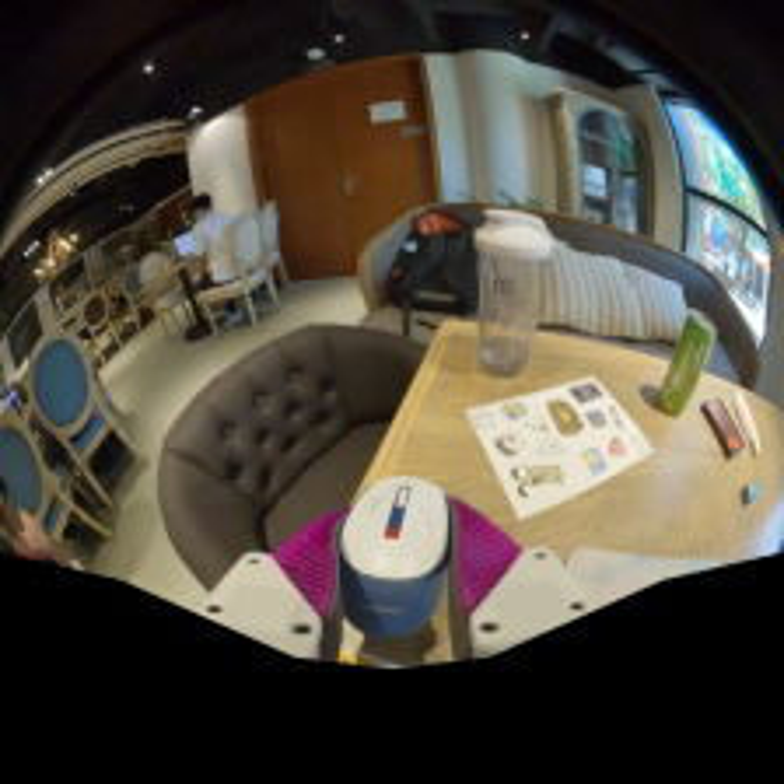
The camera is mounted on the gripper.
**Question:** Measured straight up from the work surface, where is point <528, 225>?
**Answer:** 207 millimeters

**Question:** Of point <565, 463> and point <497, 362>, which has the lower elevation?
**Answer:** Point <565, 463>

